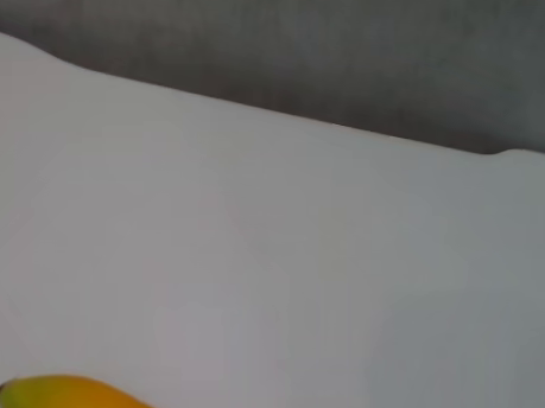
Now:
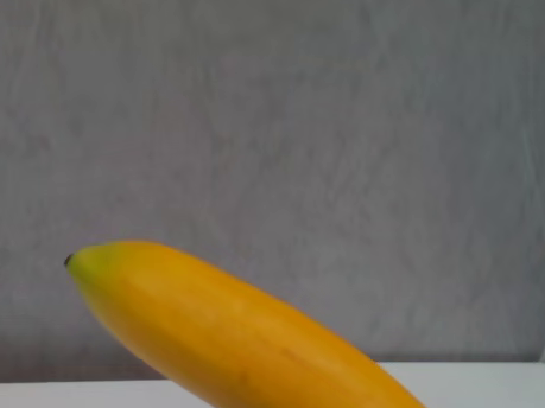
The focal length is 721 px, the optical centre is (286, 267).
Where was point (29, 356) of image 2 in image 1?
[273, 76]
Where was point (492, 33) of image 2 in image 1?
out of view
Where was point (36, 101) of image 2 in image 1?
out of view
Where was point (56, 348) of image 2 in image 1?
[301, 72]
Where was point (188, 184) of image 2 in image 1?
out of view
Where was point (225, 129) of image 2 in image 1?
out of view
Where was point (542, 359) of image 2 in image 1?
out of view
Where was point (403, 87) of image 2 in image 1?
out of view
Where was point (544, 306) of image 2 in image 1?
out of view
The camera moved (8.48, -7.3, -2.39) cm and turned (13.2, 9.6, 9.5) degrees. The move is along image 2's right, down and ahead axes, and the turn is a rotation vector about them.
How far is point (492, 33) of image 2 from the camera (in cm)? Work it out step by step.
Same point in image 1: out of view, so can't triangulate
Depth by eye: about 53.9 cm
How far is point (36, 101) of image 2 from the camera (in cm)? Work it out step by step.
Same point in image 1: out of view, so can't triangulate
Depth by eye: about 44.8 cm
